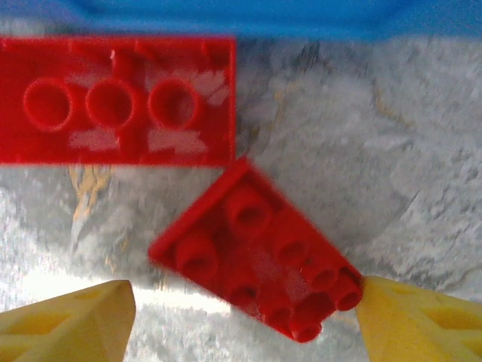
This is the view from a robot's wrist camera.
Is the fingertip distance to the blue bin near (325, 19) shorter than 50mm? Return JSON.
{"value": false}
